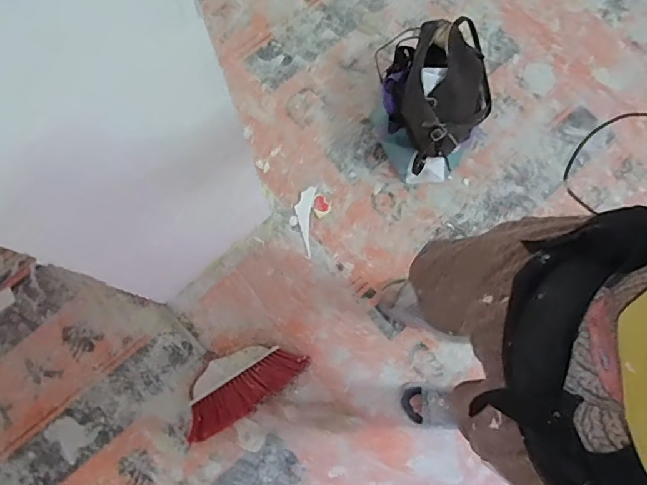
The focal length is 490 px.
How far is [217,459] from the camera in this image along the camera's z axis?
1.288 metres

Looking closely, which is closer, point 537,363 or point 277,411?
point 537,363

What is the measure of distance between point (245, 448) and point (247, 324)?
32.5 cm

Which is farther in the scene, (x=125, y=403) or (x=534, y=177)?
(x=534, y=177)

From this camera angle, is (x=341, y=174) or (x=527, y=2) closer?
(x=341, y=174)

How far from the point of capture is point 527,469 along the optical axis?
0.563 metres

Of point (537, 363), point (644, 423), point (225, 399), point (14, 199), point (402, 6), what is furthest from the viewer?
point (402, 6)

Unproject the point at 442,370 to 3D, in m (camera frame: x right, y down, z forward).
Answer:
(0.324, 0.351, 1.344)

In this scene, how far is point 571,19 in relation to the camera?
5.366 ft

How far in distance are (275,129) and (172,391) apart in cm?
81.2

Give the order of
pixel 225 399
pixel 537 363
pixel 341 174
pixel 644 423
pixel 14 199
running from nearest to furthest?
pixel 644 423 < pixel 537 363 < pixel 14 199 < pixel 225 399 < pixel 341 174

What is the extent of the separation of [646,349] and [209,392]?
1.163m

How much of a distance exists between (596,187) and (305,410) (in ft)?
3.516

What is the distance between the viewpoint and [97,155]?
72.6cm

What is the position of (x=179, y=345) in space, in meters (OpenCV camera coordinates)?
(-0.398, 0.283, 1.356)

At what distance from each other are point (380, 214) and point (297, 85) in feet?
1.617

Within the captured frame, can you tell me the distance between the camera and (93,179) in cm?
74.5

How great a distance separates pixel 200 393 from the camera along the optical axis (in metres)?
1.293

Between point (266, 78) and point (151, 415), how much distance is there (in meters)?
1.056

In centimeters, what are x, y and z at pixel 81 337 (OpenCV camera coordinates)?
(-67.4, 26.4, 137.3)

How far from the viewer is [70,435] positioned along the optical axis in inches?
51.46

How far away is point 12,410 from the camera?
1.325m

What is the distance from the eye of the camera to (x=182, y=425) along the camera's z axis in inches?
51.29
